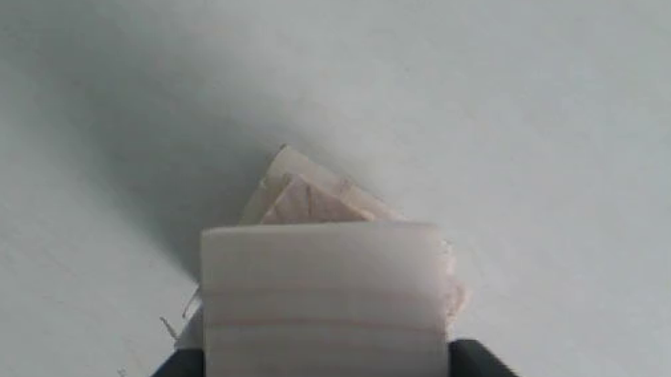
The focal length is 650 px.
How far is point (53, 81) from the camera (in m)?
0.335
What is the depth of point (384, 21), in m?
0.339
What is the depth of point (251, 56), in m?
0.337
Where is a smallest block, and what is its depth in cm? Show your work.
Position in the image: (324, 329)
Opposite edges: (203, 346), (449, 337)
Apparent size = √((449 - 203)² + (346 - 337)²) = 246 px
Actual size ≈ 4.2 cm
Distance from the camera = focal length · actual size / apparent size = 650 · 4.2 / 246 = 11.1 cm
